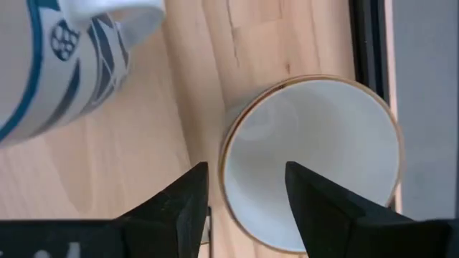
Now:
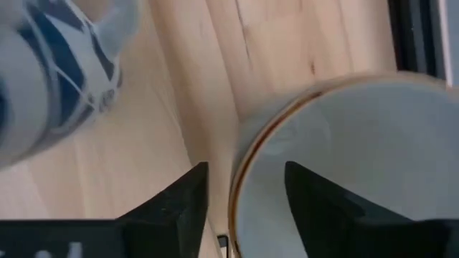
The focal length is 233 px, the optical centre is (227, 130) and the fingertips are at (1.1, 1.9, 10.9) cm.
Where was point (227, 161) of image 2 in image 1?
[215, 144]
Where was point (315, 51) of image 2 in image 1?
[290, 54]
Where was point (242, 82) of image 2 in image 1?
[230, 76]
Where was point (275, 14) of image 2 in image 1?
[260, 19]
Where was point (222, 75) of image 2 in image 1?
[213, 69]
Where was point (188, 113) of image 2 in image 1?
[184, 99]
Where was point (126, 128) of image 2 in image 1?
[132, 109]
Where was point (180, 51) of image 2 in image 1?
[178, 45]
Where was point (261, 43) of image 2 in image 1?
[247, 43]
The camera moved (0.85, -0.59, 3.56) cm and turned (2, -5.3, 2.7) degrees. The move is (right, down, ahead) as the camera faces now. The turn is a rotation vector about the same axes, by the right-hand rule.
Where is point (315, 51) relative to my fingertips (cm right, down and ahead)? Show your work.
Match in image 1: (290, 54)
Lens distortion: small
Without the rotation = (290, 54) rotated by (-2, 5.3, -2.7) degrees = (309, 57)
Disparity in x = 309 - 315 = -6 px, too small to triangulate
Estimated depth ≈ 18.6 cm
Right of the camera = (x - centre x) * depth / focal length = (315 - 227) * 18.6 / 233 = 7.0 cm
Down from the camera = (y - centre y) * depth / focal length = (51 - 130) * 18.6 / 233 = -6.3 cm
Offset = (right, down, depth) - fingertips = (7.0, -6.3, 18.6) - (1.1, 1.9, 10.9) = (5.9, -8.2, 7.7) cm
Would the fingertips close on that exact spot? no
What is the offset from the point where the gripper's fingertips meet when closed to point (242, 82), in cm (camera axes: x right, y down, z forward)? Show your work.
Match in image 1: (230, 76)
Lens distortion: small
Without the rotation = (230, 76) rotated by (-2, 5.3, -2.7) degrees = (249, 84)
Disparity in x = 249 - 242 = 7 px, too small to triangulate
Estimated depth ≈ 18.5 cm
Right of the camera = (x - centre x) * depth / focal length = (242 - 227) * 18.5 / 233 = 1.2 cm
Down from the camera = (y - centre y) * depth / focal length = (82 - 130) * 18.5 / 233 = -3.8 cm
Offset = (right, down, depth) - fingertips = (1.2, -3.8, 18.5) - (1.1, 1.9, 10.9) = (0.1, -5.7, 7.6) cm
Would the fingertips close on that exact spot? no
